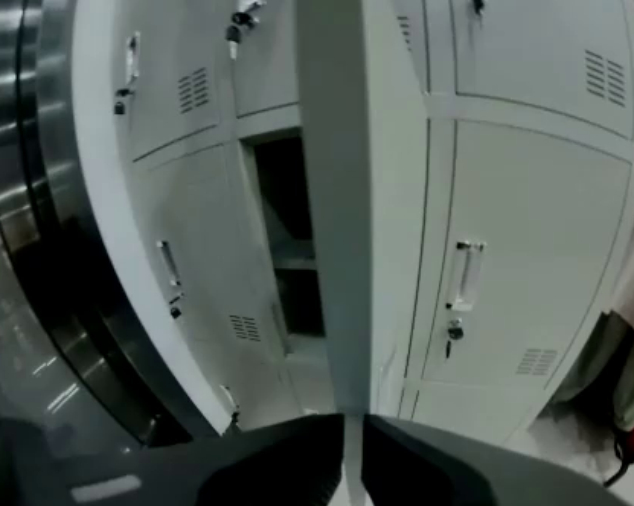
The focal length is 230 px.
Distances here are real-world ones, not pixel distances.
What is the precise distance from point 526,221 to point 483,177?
0.101m

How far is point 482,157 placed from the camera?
0.911ft

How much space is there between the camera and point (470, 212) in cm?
30.8

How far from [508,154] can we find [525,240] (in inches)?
5.43

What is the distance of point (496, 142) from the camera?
10.37 inches

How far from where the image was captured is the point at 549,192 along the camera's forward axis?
24.9cm

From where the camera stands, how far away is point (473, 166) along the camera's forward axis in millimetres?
287

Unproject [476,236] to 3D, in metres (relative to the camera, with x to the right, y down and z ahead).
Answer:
(0.248, -0.035, 0.315)

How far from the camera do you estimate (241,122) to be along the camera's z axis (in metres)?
0.350

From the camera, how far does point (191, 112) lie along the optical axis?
1.215 feet

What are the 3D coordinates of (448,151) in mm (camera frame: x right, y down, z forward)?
(180, -153, 293)

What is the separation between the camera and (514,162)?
0.854ft

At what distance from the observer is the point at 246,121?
0.346m

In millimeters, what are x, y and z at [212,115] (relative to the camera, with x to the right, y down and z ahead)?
(-175, -231, 362)
